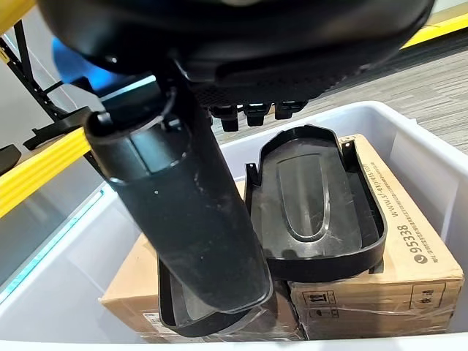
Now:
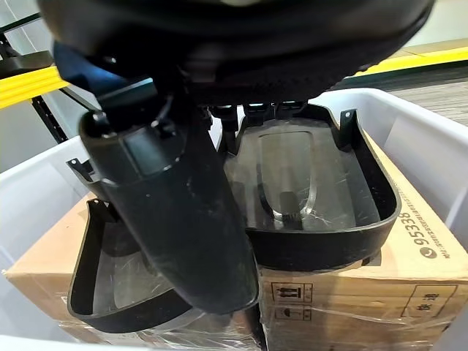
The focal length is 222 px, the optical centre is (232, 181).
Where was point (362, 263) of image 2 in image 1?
[369, 272]
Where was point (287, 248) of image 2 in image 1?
[308, 268]
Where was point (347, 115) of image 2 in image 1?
[347, 145]
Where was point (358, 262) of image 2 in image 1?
[365, 272]
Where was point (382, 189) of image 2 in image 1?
[377, 213]
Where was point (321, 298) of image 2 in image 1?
[342, 300]
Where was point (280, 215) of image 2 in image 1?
[302, 237]
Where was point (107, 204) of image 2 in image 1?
hidden
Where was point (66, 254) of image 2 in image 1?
[143, 281]
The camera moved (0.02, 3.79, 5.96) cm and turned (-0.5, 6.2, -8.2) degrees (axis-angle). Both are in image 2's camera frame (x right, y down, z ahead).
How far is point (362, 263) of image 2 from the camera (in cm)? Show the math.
Match in image 1: (369, 272)
Lens distortion: small
Without the rotation = (369, 272) rotated by (0.5, -6.2, 8.2) degrees = (324, 281)
Shift in x = 324 - 362 = -38 px
Pixels from centre = 324 - 232 = 92 px
Depth = (focal length * move right - pixels from centre * move ahead) / shift = (222 * 0.02 - 92 * 5.96) / (-38) = (4.44 - 548.32) / (-38) = -543.88 / (-38) = 14.3 cm
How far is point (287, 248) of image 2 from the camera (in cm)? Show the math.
Match in image 1: (308, 268)
Lens distortion: small
Without the rotation = (308, 268) rotated by (0.5, -6.2, 8.2) degrees = (269, 271)
Shift in y = 271 - 248 = 23 px
Pixels from centre = 271 - 181 = 90 px
Depth = (focal length * move down - pixels from centre * move ahead) / shift = (222 * 3.79 - 90 * 5.96) / 23 = (841.38 - 536.4) / 23 = 304.98 / 23 = 13.3 cm
